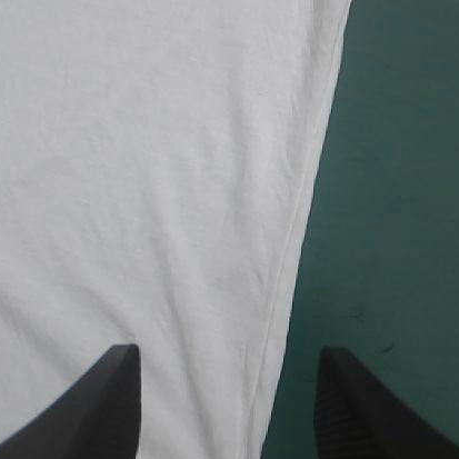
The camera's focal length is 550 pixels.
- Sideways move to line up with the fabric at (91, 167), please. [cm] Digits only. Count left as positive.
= 7.6
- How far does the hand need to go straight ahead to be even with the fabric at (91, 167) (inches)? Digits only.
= 8.0
